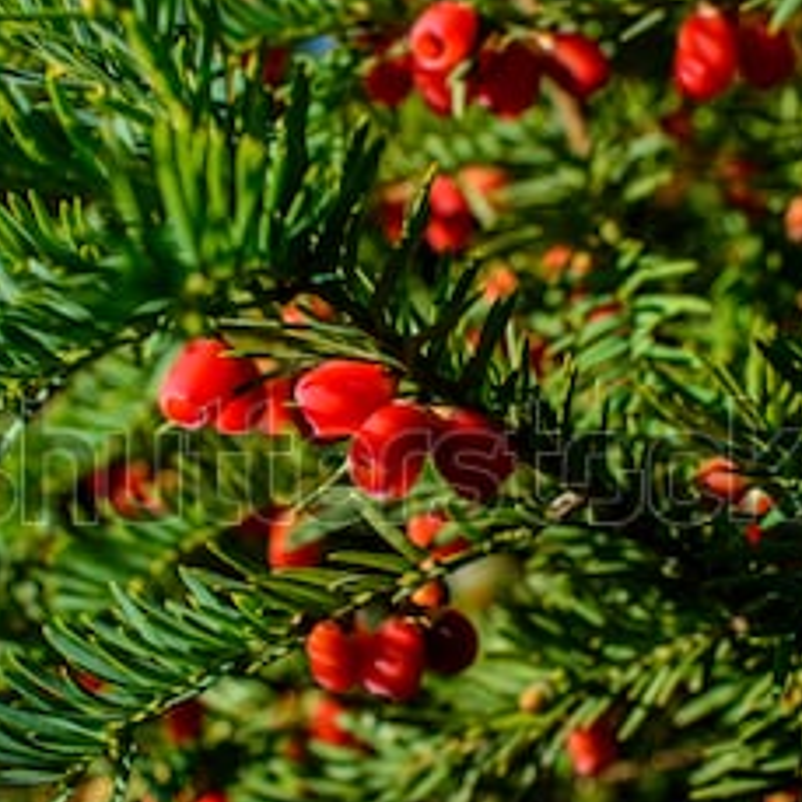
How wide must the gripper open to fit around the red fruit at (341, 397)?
0.8 centimetres
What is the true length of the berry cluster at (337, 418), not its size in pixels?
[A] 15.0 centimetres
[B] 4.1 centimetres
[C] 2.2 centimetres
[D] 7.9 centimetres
B
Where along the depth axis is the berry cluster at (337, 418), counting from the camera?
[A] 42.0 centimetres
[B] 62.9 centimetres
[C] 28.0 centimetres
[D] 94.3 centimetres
C
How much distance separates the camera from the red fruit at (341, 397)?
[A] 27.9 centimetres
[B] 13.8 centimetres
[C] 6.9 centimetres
A
